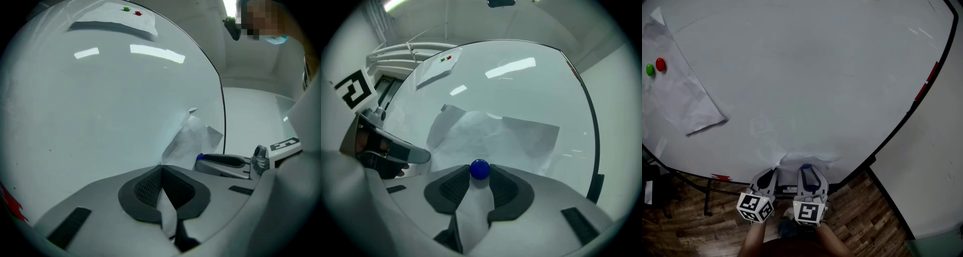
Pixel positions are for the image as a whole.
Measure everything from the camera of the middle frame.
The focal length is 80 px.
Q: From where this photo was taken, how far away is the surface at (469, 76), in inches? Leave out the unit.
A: 7.4
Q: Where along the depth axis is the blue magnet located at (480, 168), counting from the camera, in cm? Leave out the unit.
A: 10.3
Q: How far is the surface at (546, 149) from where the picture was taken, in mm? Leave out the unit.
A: 89
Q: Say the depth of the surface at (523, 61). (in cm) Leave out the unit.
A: 16.9
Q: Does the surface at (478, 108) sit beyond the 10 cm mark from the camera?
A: yes
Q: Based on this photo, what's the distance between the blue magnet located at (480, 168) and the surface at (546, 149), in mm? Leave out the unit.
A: 103
